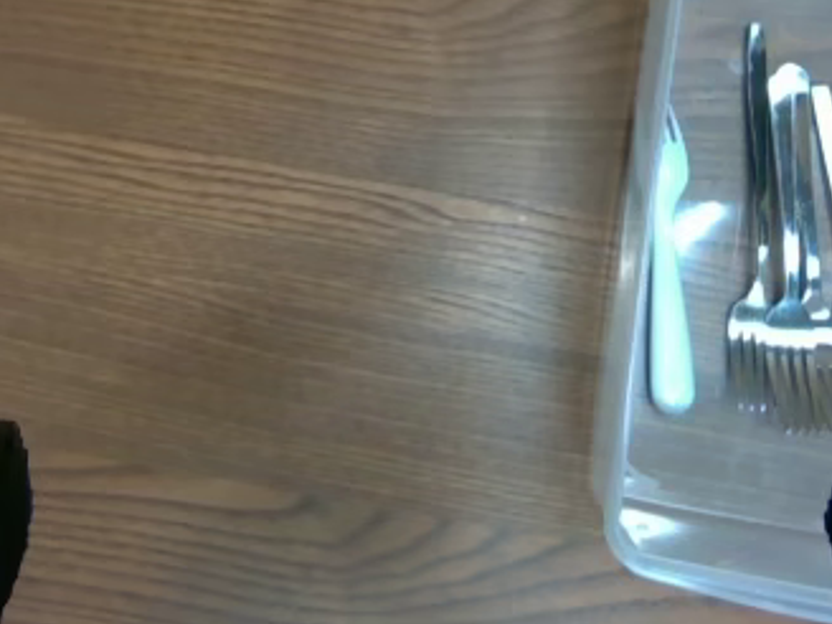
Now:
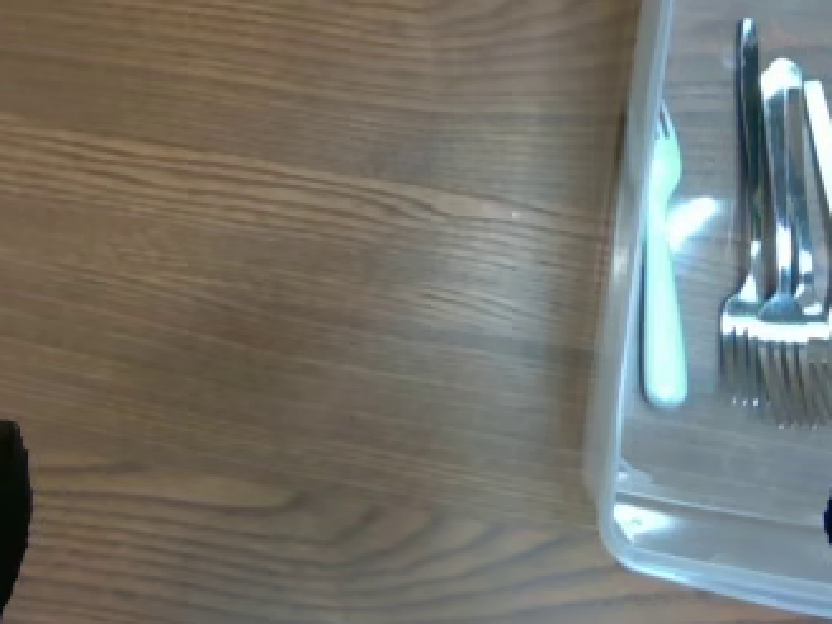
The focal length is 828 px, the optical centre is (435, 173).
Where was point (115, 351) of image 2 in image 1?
[122, 353]
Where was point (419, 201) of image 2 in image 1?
[426, 205]
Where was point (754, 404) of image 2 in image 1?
[761, 410]
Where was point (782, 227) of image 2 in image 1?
[790, 232]
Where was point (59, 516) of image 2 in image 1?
[65, 517]
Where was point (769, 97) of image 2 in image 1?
[777, 102]
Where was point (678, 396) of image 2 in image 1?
[685, 401]
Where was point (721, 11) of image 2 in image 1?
[729, 16]
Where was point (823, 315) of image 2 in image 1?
[830, 321]
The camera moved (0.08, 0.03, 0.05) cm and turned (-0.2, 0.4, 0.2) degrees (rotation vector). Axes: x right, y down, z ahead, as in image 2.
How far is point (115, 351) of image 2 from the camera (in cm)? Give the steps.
Match in image 1: (122, 353)
Lens distortion: small
With the camera's turn undone = (122, 353) rotated by (0.2, -0.4, -0.2) degrees = (116, 352)
Shift in x = 116 - 115 = 1 px, too small to triangulate
Depth by eye ~ 41.9 cm
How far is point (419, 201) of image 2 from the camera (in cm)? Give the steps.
Match in image 1: (426, 205)
Lens distortion: small
With the camera's turn undone = (426, 205) rotated by (0.2, -0.4, -0.2) degrees = (420, 202)
Shift in x = 420 - 419 = 1 px, too small to triangulate
Depth by eye ~ 43.6 cm
